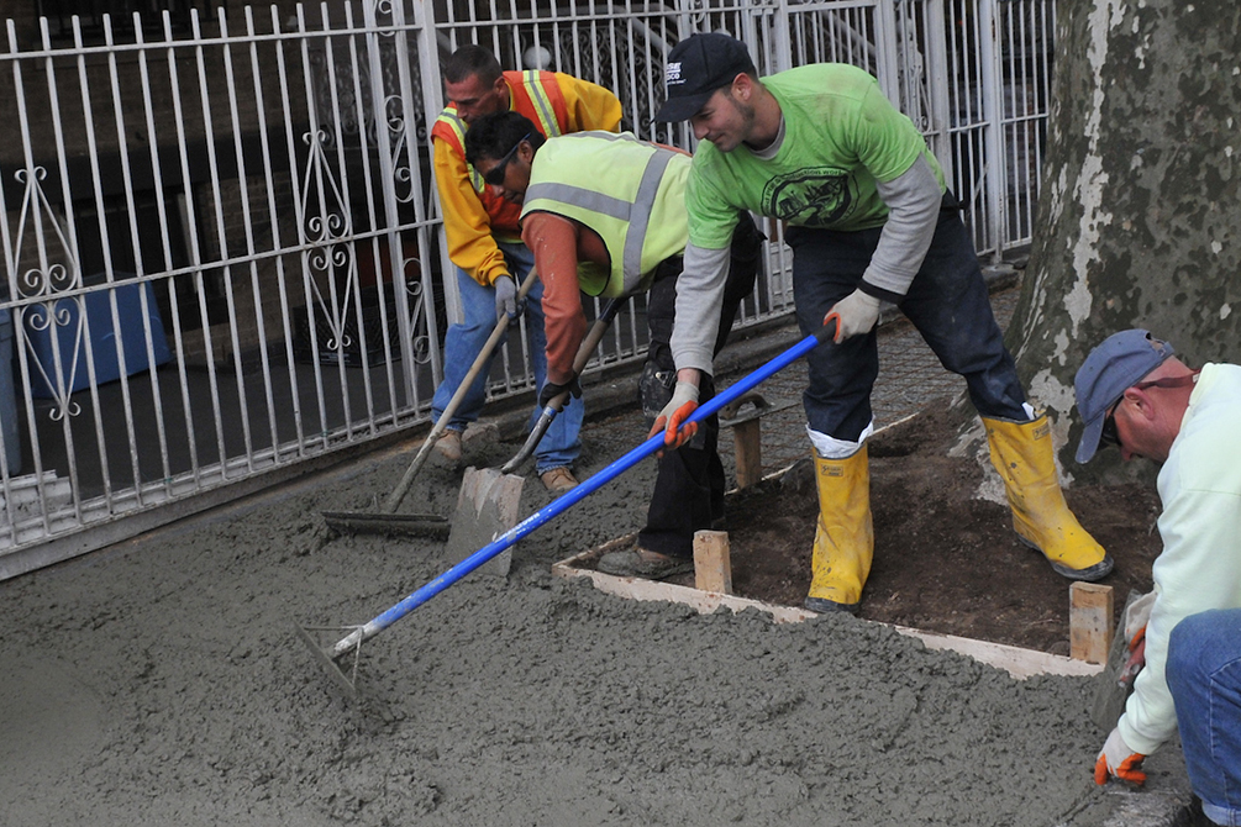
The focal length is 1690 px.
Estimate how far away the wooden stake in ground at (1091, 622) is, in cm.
400.4
